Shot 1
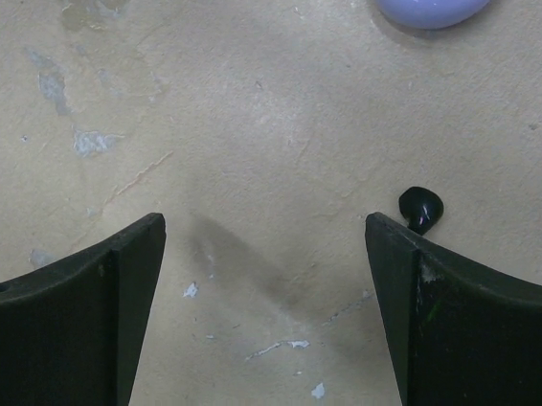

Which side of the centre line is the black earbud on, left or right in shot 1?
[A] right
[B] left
[A]
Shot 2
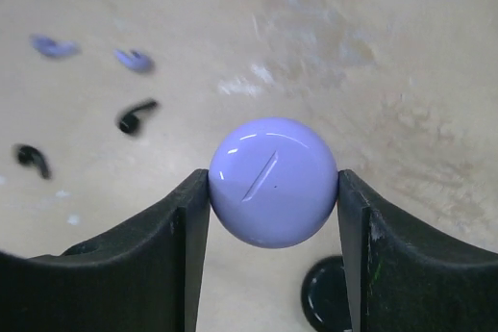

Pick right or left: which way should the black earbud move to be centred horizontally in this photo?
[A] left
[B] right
[B]
